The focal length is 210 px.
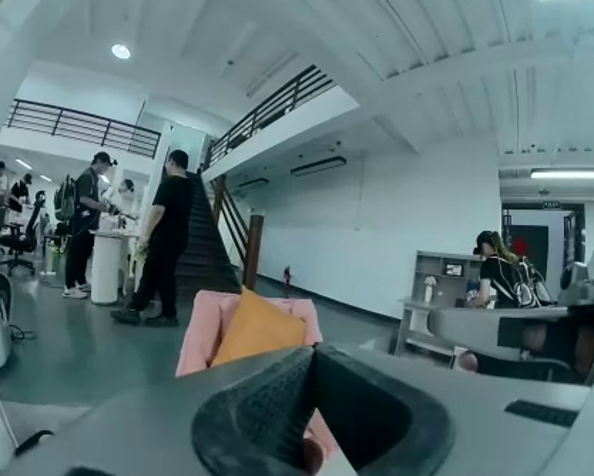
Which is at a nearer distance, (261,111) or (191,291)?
(191,291)

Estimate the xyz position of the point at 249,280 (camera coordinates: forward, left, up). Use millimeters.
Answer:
(3074, 687, -611)

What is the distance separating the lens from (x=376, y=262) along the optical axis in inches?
117.97

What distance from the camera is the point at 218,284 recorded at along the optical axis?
308.3cm

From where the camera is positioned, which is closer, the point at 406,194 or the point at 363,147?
the point at 406,194

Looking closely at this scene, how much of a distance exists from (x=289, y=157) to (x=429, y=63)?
2912mm

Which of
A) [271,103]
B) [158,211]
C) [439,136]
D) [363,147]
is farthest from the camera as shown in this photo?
[271,103]

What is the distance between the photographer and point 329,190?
151.66 inches

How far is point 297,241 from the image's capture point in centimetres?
433.4

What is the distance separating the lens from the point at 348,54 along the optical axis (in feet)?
4.65

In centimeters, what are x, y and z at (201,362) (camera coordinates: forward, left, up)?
(78.3, 39.9, -51.3)

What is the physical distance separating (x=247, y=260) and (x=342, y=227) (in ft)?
5.36

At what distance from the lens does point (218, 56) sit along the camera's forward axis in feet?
14.40

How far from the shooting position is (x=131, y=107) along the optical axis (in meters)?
4.71

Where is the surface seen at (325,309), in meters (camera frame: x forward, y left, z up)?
(3.127, -0.423, -1.089)

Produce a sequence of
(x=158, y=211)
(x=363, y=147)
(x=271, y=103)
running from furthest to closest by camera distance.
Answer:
1. (x=271, y=103)
2. (x=363, y=147)
3. (x=158, y=211)

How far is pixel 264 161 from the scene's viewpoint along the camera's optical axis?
14.088 feet

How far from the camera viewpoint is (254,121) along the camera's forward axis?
404.8 centimetres

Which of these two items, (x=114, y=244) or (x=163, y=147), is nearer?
(x=114, y=244)

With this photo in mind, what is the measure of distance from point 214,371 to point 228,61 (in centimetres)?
670.5

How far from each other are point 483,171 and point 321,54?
2.26 meters

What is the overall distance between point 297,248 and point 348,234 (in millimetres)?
1237

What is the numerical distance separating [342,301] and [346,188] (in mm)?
1897
